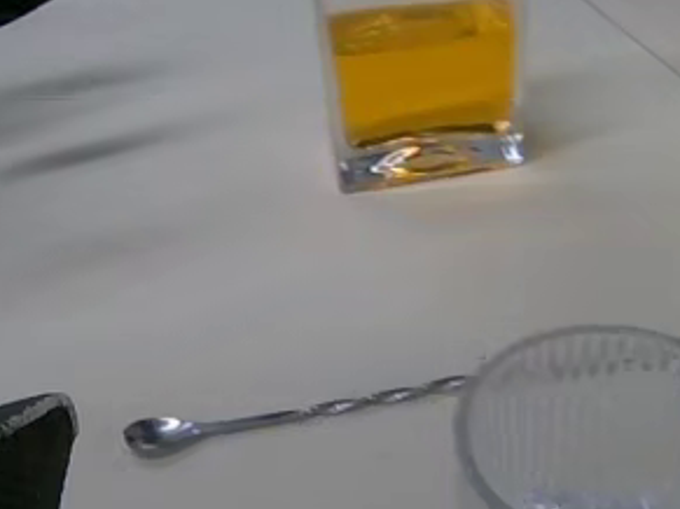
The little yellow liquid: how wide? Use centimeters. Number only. 7.8
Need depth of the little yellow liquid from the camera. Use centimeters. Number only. 40.2
